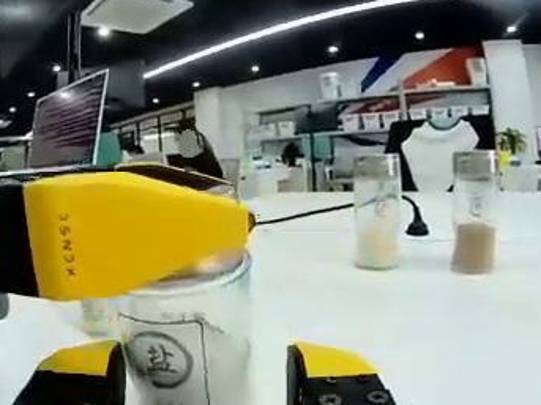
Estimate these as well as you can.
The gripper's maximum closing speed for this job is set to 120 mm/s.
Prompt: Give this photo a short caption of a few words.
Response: Gripper over a jar in a workspace

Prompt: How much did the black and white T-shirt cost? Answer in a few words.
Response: Can't tell from the photo.

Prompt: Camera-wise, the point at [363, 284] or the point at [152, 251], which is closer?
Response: the point at [152, 251]

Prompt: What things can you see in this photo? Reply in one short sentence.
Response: I can see glass jars, a white table, yellow and black gripper parts, a black cable, a screen, a T-shirt, shelves and a plant.

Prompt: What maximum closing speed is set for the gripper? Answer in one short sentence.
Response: The gripper's maximum closing speed is set to 120 mm/s.

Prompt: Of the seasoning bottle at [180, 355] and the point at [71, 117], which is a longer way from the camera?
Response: the point at [71, 117]

